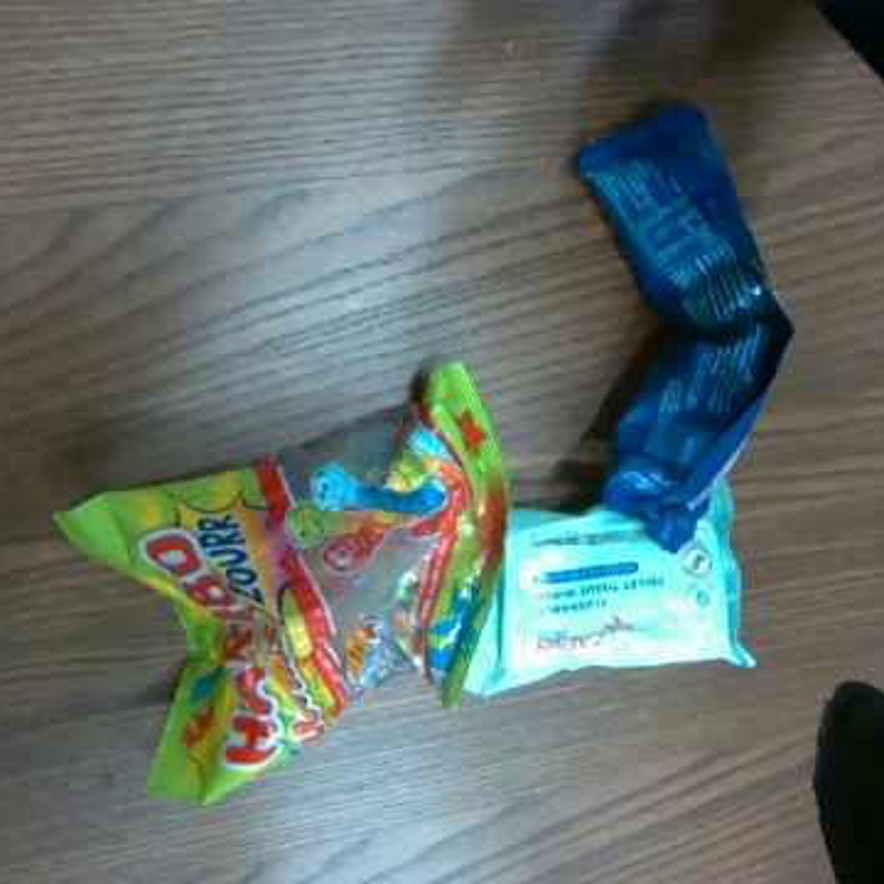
[INFO] the blue wrapper at (x=659, y=175) offset left or right of the gripper: 0.108 m right
[INFO] approach-axis distance from the fingertips to the blue wrapper at (x=659, y=175): 0.261 m
[INFO] forward fingertip travel left to the packet at (x=610, y=602): 0.199 m
